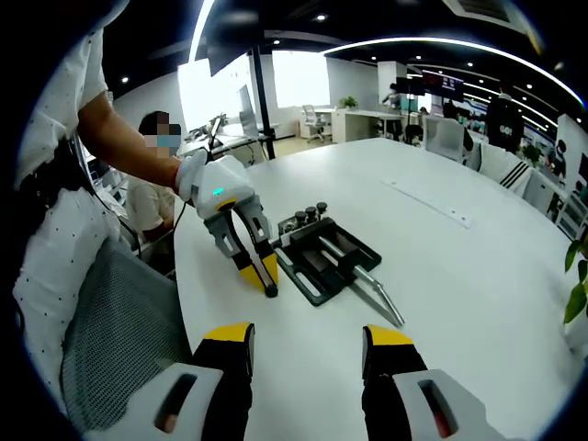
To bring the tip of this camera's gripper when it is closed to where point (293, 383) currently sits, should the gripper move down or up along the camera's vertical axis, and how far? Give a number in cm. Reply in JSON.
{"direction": "down", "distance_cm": 10.7}

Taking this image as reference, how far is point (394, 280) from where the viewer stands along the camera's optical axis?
0.883 ft

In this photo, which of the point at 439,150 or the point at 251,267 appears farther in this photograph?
the point at 439,150

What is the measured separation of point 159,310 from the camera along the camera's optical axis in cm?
22.8

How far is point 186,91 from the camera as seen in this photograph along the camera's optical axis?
2.805 metres

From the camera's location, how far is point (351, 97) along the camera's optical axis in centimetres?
340.4

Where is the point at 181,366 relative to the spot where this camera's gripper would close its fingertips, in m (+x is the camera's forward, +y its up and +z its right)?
(-0.072, 0.009, -0.052)

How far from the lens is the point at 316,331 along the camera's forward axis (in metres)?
0.224

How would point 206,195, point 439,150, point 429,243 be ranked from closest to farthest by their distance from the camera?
point 206,195 → point 429,243 → point 439,150

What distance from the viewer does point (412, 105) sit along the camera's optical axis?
2.755 meters

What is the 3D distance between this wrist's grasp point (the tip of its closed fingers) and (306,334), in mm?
117

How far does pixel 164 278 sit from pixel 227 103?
4.524 m

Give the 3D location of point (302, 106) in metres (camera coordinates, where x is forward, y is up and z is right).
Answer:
(3.784, 2.910, 0.007)

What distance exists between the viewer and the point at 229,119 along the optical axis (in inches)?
125.10

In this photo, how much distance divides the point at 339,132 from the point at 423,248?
3.834 m

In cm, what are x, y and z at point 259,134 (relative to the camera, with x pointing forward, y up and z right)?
(77.3, 43.8, -19.0)

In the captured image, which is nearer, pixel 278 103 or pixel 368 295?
pixel 368 295

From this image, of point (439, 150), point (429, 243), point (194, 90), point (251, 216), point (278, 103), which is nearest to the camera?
point (251, 216)

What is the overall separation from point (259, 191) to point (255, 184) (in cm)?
6.4

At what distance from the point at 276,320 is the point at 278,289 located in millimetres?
51

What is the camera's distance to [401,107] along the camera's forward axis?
3036mm

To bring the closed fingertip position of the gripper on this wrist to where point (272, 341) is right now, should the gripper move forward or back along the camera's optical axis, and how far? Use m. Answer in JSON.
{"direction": "forward", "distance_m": 0.091}

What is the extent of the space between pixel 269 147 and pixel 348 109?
11.615 ft

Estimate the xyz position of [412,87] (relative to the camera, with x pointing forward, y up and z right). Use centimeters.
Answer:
(233.2, 259.2, 194.9)

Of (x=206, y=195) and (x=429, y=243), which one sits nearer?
(x=206, y=195)

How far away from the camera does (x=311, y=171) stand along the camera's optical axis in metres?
0.637

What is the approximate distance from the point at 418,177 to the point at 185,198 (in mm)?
657
